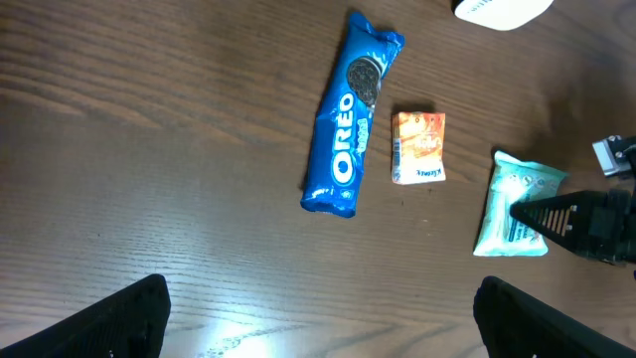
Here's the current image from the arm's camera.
How long is a straight line from the fingertips to the pale green packet @ (524, 180)? Round it. The distance from the fingertips to the pale green packet @ (524, 180) is 37 cm.
Aligning with the blue packet @ (372, 49). Lateral correction? Vertical correction? Round it. Aligning the claw with the blue packet @ (372, 49) in the gripper frame takes 5 cm to the right and 5 cm up.
How much does the wrist need to advance for the fingertips to be even with the barcode? Round it. The forward offset of the barcode from the gripper's fingertips along the approach axis is 25 cm.
